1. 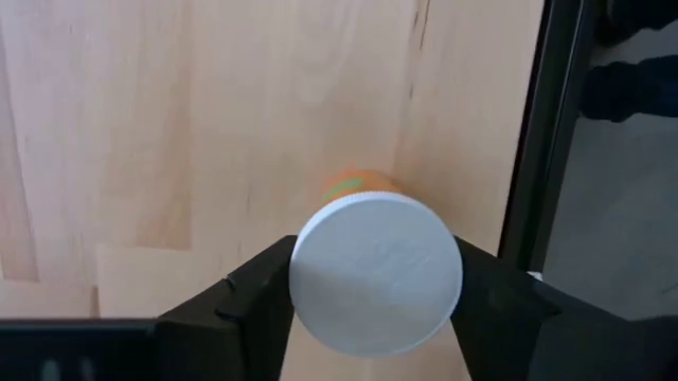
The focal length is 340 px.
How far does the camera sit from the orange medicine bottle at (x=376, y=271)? 8.5 cm
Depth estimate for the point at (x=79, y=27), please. 13.9 cm
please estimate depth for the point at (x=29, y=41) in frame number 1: 14.0 cm
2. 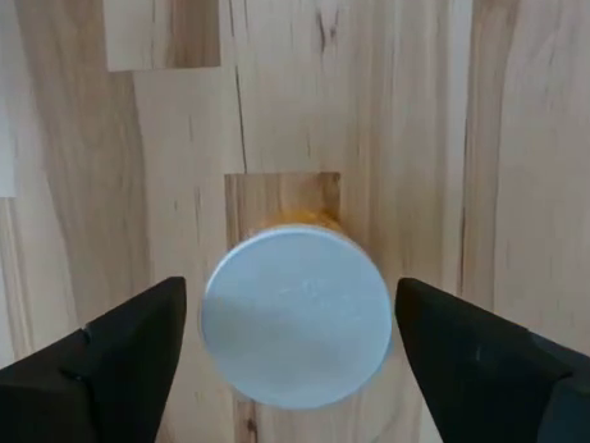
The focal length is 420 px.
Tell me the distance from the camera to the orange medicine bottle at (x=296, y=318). 10.1 cm
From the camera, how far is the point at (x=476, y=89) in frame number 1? 14.8 cm
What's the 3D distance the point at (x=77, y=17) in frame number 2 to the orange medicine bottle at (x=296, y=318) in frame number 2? 14.5 cm
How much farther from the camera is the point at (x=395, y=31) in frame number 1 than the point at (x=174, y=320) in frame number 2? 5.1 cm
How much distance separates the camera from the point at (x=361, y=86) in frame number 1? 14.6 cm
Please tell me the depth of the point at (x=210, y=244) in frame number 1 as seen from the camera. 15.8 cm
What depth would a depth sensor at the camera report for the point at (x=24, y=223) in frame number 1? 15.4 cm
